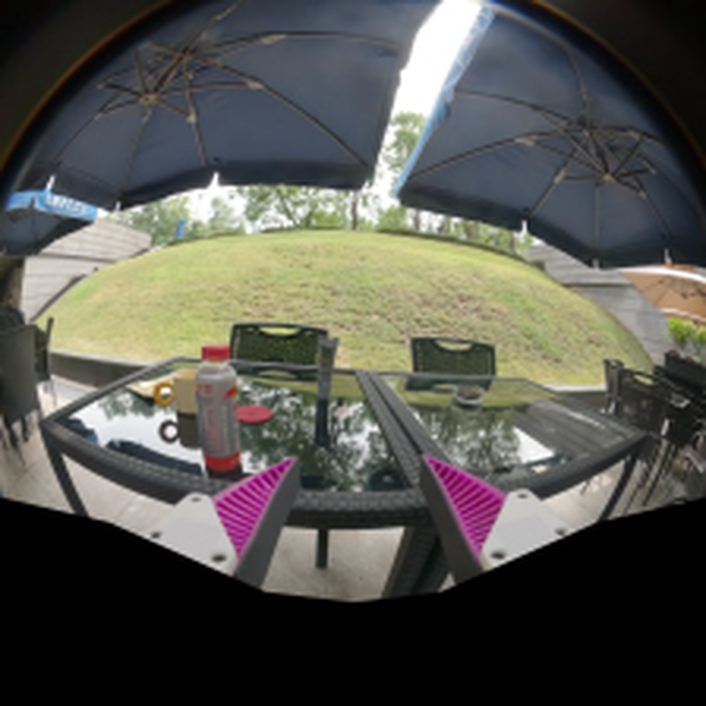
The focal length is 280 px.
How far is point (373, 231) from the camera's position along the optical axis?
15.234ft

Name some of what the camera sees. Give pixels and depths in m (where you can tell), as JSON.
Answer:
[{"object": "clear plastic bottle", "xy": [219, 411]}, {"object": "glass patio table", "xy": [332, 474]}, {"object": "grassy slope", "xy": [348, 291], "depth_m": 3.999}]

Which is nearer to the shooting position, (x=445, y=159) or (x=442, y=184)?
(x=445, y=159)

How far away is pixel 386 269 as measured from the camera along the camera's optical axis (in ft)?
14.358

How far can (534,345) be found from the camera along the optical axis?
394.3 cm

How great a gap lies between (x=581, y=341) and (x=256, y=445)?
6.123m

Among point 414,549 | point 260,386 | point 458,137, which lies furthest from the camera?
point 458,137

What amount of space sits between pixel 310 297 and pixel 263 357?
2742mm

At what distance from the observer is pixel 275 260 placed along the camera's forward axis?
13.719ft

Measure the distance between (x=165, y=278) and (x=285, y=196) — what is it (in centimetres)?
255.5

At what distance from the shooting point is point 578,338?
420.1cm

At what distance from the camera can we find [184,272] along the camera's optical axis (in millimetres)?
3855

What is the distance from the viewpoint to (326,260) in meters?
4.285

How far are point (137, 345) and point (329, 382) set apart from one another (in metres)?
3.792

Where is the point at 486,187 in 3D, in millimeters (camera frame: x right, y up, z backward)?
(1048, 1295, -1687)

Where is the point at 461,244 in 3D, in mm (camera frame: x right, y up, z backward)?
(2088, 2087, -4753)

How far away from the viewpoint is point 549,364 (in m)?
3.784

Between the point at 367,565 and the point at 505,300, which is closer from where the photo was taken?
the point at 367,565
